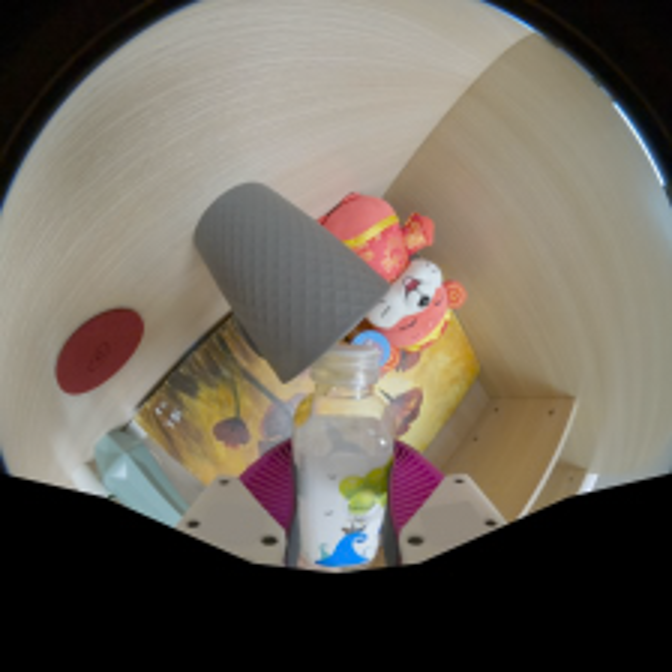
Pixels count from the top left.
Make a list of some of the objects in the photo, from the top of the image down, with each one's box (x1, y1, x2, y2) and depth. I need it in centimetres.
gray textured cup: [195, 183, 390, 384]; 11.8 cm
red plush toy: [318, 192, 465, 351]; 28.9 cm
yellow floral box: [135, 315, 480, 483]; 30.4 cm
wooden shelf: [438, 399, 576, 522]; 37.4 cm

